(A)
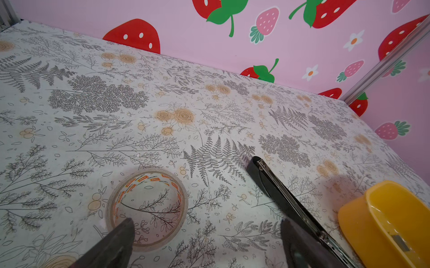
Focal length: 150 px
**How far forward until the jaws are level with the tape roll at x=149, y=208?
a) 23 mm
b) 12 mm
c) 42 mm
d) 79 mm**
d)

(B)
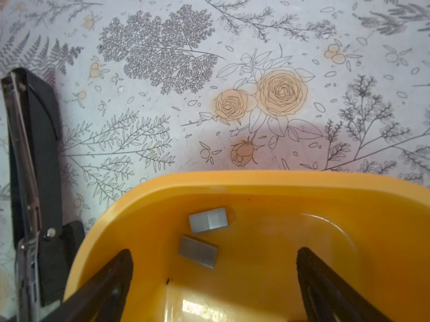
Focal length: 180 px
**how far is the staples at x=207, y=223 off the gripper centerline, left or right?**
left by 4 mm

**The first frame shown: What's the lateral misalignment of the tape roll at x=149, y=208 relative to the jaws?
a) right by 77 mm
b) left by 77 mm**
b)

